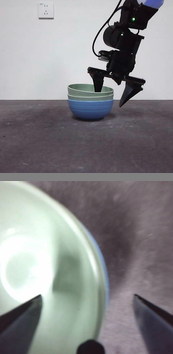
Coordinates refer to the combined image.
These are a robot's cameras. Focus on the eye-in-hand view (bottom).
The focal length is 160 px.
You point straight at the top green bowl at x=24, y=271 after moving 0.063 m left and 0.011 m up.
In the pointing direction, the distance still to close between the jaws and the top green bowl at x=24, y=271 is 0.041 m.
